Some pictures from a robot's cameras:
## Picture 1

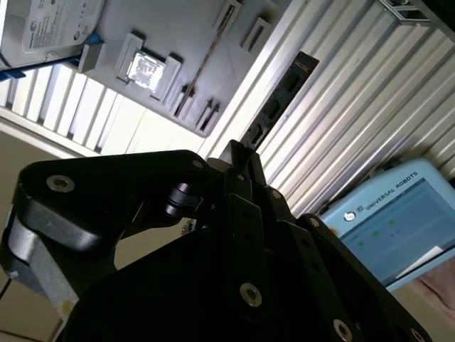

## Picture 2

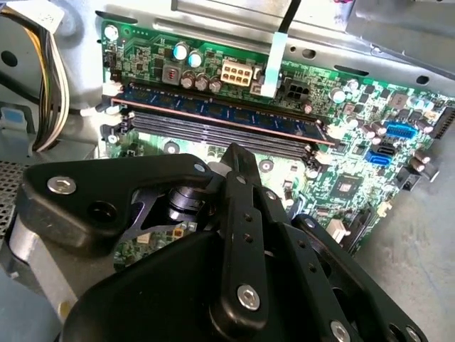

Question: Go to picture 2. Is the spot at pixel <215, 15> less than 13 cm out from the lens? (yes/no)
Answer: No.

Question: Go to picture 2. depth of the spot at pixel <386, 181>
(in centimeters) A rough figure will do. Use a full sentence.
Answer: The estimated depth of the spot at pixel <386, 181> from the camera is 23 cm.

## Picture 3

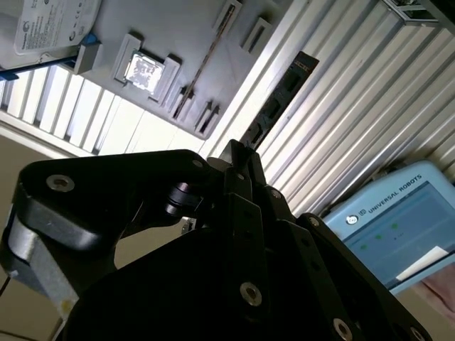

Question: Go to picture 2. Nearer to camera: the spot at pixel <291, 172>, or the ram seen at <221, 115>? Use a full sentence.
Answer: Between the spot at pixel <291, 172> and the ram seen at <221, 115>, the lens is nearest to the ram seen at <221, 115>.

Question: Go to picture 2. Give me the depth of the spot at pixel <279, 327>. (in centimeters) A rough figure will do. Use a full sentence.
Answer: The spot at pixel <279, 327> has a depth from the camera of 7 cm.

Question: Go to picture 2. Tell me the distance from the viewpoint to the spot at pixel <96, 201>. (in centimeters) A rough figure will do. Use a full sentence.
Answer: The spot at pixel <96, 201> is at a depth of 7 cm.

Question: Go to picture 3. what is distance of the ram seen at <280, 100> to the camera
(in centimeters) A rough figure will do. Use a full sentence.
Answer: The depth of the ram seen at <280, 100> is 14 cm.

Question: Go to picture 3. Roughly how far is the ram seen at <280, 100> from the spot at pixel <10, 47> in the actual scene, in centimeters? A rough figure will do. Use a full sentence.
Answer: The straight-line distance between the ram seen at <280, 100> and the spot at pixel <10, 47> is 20 cm.

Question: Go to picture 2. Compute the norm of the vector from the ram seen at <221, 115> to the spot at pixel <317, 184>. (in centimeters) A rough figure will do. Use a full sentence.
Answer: The ram seen at <221, 115> and the spot at pixel <317, 184> sit about 11 cm from each other.

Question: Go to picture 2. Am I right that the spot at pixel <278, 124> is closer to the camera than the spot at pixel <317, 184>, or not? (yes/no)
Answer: Yes.

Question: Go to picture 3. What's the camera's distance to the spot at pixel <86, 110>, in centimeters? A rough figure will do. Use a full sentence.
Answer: The estimated depth of the spot at pixel <86, 110> from the camera is 36 cm.

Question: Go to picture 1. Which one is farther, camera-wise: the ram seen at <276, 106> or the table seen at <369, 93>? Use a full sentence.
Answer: Of the pair the ram seen at <276, 106> and the table seen at <369, 93>, the one farther out is the table.

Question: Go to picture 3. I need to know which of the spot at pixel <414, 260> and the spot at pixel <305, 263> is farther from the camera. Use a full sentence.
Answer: Comparing how far the spot at pixel <414, 260> and the spot at pixel <305, 263> are from the camera, the farther is the spot at pixel <414, 260>.

